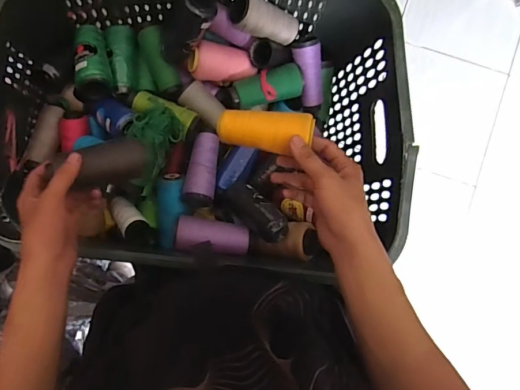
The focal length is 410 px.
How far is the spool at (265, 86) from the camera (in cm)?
66.3
